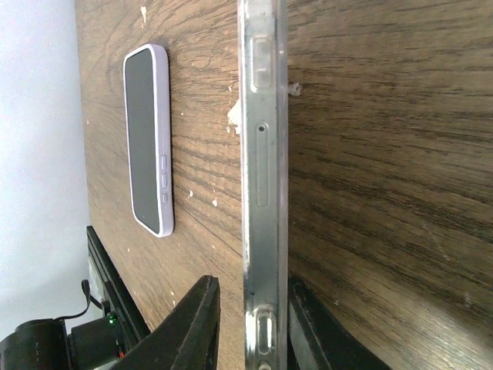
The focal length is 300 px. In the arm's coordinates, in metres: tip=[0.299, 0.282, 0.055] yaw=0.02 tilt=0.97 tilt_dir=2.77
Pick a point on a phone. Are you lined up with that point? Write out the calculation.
Phone: at (146, 69)
Spot straight below the gripper: (333, 264)
Gap right in the picture ~ -0.162 m
Gap up in the picture ~ 0.105 m
Picture right, in the arm's axes = (cos(yaw), sin(yaw)) = (cos(0.02), sin(0.02)) = (1.000, 0.020)
Picture up, in the arm's axes = (-sin(yaw), cos(yaw)) = (-0.020, 1.000)
Move = gap right * picture right + gap up * picture up = -0.162 * (1.000, 0.020) + 0.105 * (-0.020, 1.000) = (-0.164, 0.102) m
Target = tip + move = (0.299, 0.282) + (-0.164, 0.102) = (0.135, 0.384) m
Length of the move = sqrt((-0.164)**2 + 0.102**2) = 0.193 m
Lined up (within 0.02 m)? 0.193 >= 0.02, so no
